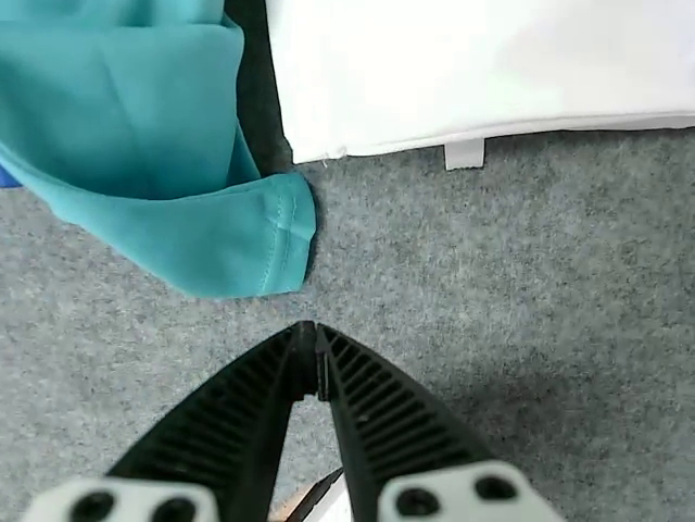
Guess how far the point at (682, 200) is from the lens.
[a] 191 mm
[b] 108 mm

[a]

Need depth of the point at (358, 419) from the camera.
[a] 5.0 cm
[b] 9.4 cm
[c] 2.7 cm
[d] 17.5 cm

[b]

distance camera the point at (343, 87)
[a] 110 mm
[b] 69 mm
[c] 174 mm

[c]

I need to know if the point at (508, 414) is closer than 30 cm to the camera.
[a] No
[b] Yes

[b]

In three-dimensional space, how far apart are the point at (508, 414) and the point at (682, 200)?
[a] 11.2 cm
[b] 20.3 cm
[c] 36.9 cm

[a]

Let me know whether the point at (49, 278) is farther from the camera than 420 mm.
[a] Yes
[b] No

[b]

